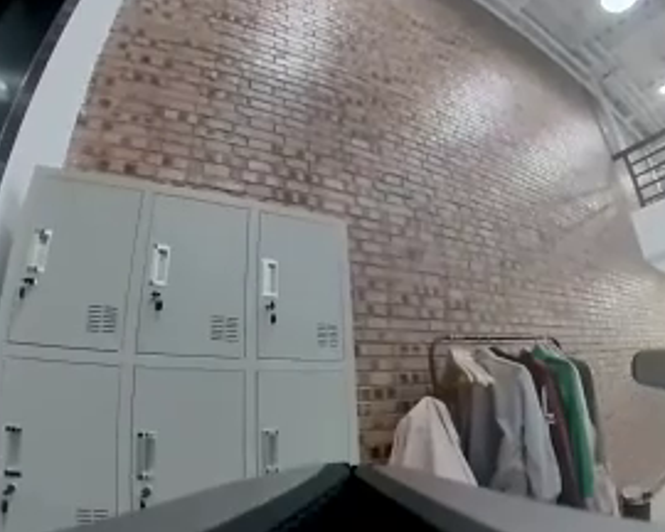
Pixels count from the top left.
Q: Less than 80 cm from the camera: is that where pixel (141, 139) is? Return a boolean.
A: False
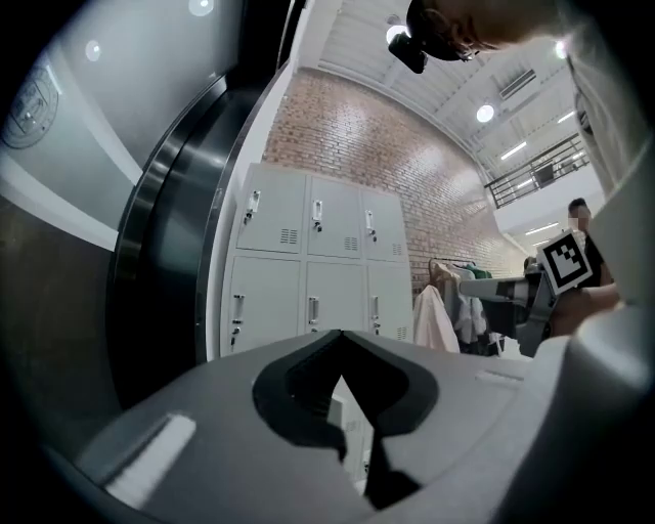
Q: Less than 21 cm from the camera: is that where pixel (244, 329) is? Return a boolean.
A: False
